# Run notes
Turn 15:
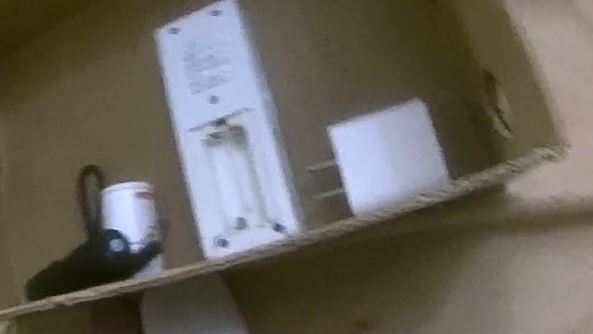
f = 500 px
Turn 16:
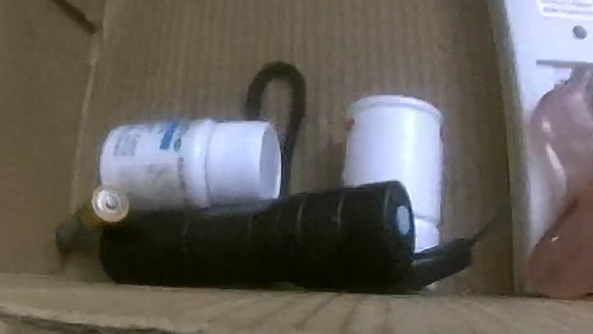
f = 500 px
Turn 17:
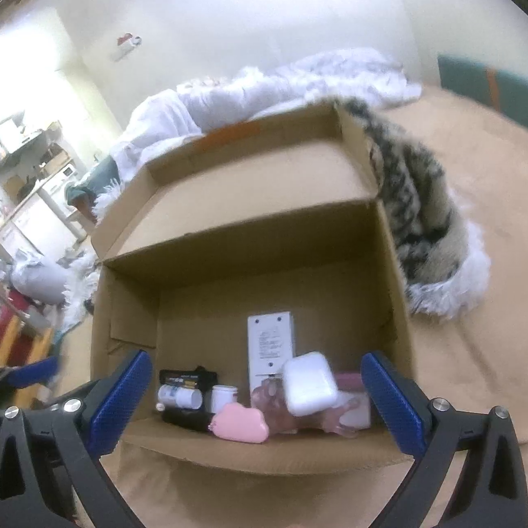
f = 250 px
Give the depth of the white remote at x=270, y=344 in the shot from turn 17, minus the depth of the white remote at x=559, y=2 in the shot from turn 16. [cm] 12.1 centimeters.
